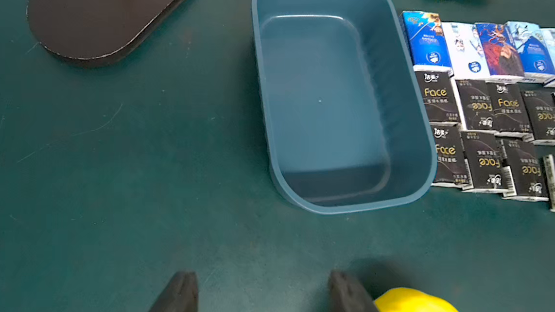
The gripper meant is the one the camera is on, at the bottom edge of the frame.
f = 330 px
In the left-right direction, how far is the blue-grey storage box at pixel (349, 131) from the fingers (cm)? Answer: 9 to the right
What's the along-axis gap between the gripper tips and the blue-grey storage box (cm)? Answer: 25
